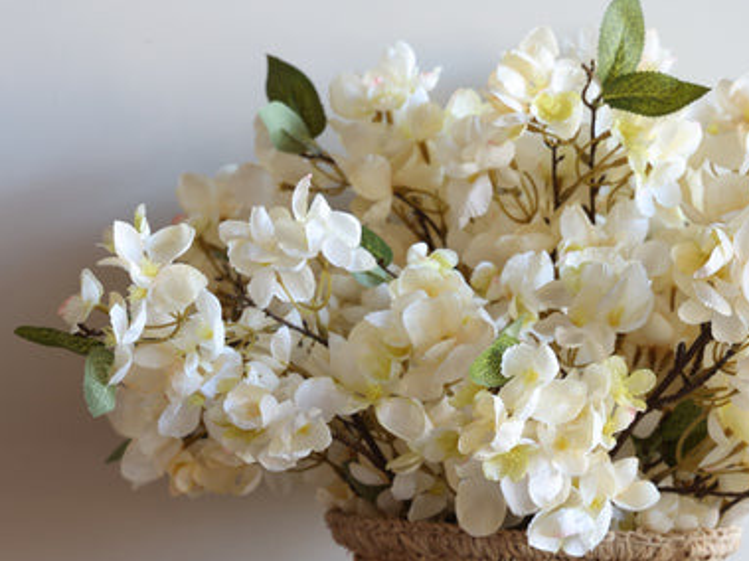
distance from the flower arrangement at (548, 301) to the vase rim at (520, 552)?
I get 0.110 metres.
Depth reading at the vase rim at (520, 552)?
Somewhere near 1.062 metres.
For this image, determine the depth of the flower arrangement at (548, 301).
1.037 metres, roughly.
